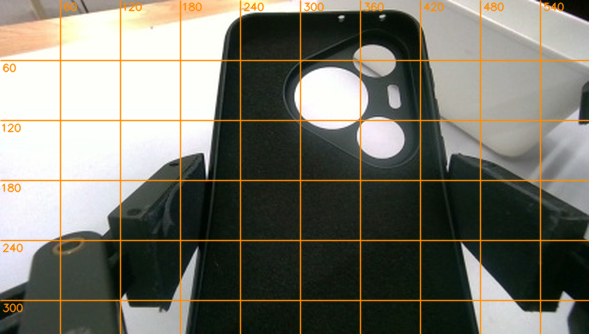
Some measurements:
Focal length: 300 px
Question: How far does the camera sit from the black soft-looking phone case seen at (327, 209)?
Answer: 8.9 cm

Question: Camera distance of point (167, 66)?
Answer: 28.8 cm

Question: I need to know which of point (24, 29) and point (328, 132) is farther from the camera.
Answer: point (24, 29)

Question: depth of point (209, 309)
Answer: 7.9 cm

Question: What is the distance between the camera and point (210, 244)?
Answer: 8.5 cm

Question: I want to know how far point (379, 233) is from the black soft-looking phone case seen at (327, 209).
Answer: 1.6 cm

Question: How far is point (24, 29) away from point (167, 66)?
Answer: 18.1 cm

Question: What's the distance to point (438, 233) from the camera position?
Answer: 8.4 cm

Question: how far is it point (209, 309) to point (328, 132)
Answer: 6.3 cm

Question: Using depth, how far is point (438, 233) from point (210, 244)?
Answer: 6.4 cm

